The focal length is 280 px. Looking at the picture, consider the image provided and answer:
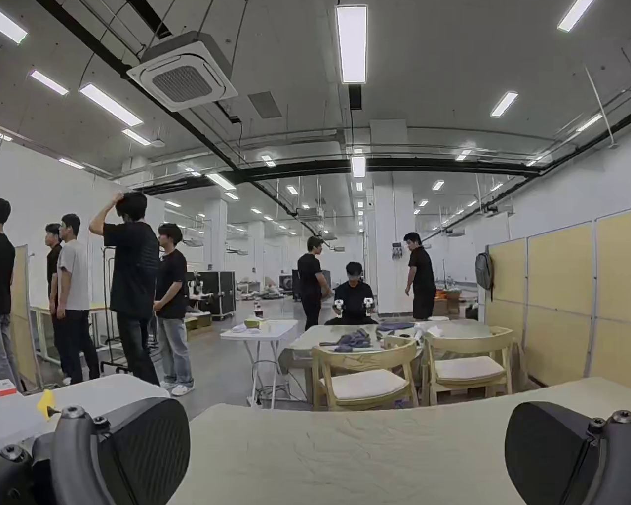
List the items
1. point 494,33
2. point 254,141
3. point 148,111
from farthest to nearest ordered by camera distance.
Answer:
point 254,141 → point 148,111 → point 494,33

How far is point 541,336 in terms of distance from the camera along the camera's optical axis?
6.047ft

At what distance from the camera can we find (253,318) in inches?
80.58

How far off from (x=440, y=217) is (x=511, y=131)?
3.715 m

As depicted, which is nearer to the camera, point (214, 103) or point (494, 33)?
point (494, 33)

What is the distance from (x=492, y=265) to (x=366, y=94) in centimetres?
512.2

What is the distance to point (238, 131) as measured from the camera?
7707mm

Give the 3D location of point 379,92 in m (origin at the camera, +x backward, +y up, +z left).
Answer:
(-5.888, 3.840, -1.419)

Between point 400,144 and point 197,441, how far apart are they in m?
7.269

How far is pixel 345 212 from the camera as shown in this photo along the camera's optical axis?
8737mm

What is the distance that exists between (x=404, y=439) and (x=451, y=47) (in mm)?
5975

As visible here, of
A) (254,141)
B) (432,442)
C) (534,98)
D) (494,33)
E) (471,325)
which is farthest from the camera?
(254,141)

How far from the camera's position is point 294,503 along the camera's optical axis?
0.545 metres

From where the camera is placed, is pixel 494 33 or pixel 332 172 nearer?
pixel 494 33

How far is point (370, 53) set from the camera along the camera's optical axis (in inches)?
179.61

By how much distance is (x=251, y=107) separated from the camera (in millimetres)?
6509

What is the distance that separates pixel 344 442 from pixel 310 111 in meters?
7.277

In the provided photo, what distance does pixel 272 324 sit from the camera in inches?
85.83

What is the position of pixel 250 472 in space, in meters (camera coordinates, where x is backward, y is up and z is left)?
(-0.681, -0.668, 0.222)

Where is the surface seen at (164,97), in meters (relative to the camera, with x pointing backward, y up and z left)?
(-2.913, 1.949, 1.956)

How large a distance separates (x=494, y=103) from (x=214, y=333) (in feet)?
27.737

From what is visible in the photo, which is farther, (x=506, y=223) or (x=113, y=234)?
(x=506, y=223)

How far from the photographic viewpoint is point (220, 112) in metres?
6.619
